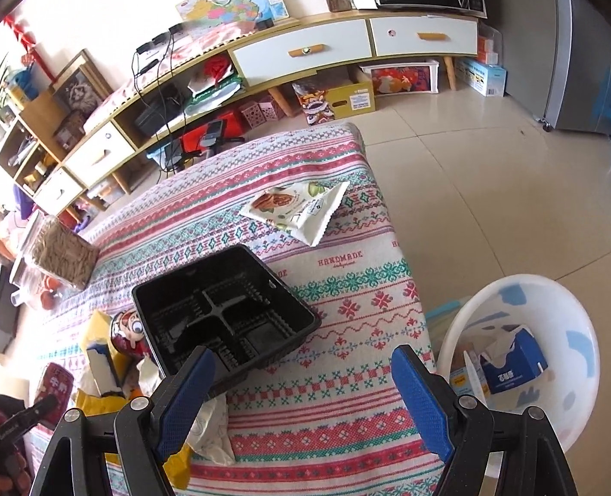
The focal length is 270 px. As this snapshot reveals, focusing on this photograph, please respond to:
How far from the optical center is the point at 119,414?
55 millimetres

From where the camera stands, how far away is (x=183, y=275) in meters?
0.209

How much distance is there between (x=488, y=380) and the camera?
0.268 meters

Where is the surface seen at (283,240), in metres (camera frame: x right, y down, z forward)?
(-0.022, -0.008, 0.260)

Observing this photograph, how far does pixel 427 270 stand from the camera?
52.9 cm

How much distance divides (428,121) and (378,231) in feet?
2.653

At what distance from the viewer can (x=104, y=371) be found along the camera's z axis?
6.44 inches

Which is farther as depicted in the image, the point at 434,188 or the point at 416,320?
the point at 434,188

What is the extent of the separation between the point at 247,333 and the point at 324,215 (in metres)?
0.125

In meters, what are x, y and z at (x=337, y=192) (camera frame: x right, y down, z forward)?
(0.031, -0.054, 0.254)

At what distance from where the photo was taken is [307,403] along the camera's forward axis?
173mm

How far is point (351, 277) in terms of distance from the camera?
0.737ft

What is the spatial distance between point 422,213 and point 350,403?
1.798ft

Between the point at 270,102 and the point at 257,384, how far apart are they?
3.446 feet

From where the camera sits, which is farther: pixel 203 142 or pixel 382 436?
pixel 203 142

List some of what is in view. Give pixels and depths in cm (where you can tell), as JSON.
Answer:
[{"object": "snack wrapper", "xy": [298, 206], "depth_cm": 27.1}, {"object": "white bin", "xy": [530, 333]}, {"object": "blue tissue box", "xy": [513, 359], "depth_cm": 23.2}, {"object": "yellow bag", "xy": [100, 402], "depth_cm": 14.4}, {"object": "black compartment tray", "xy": [225, 312], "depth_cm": 18.7}]

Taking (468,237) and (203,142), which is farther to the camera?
(203,142)

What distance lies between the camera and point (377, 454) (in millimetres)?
142
